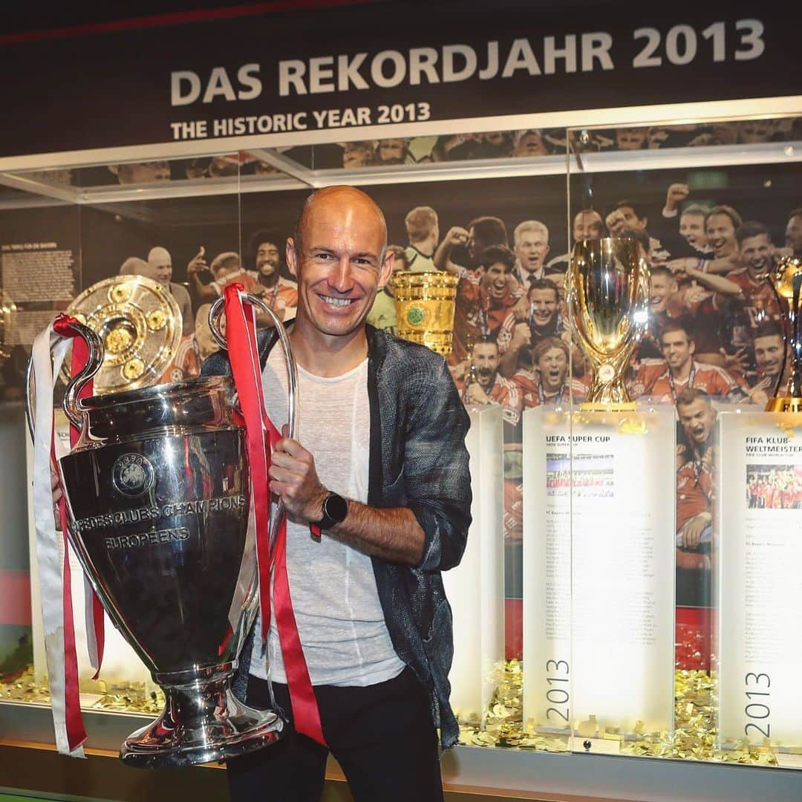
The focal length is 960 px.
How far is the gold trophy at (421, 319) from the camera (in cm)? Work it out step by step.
Opposite edges: (446, 272), (446, 358)
Physical size ≈ 20.8 cm
Apparent size = 358 - 272 = 86 px
Depth = focal length · physical size / apparent size = 960 · 20.8 / 86 = 232.2 cm
